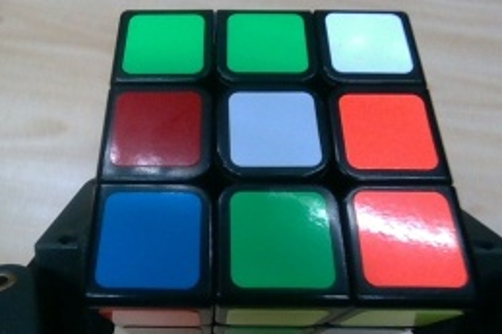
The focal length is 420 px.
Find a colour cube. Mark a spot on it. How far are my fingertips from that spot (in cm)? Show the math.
Where the fingertips would meet: at (243, 214), depth ≈ 11.2 cm
Colour cube: at (278, 233), depth ≈ 6.5 cm
Forward = object depth - fingertip depth = 6.5 - 11.2 = -4.7 cm
Right of the fingertips ≈ 0.1 cm
Down from the fingertips ≈ -0.1 cm
Total distance = √(forward² + right² + down²) = √((-4.7)² + 0.1² + (-0.1)²) = 4.7 cm
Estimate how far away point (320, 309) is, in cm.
6.1
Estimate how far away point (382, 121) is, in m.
0.073
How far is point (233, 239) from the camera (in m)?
0.064
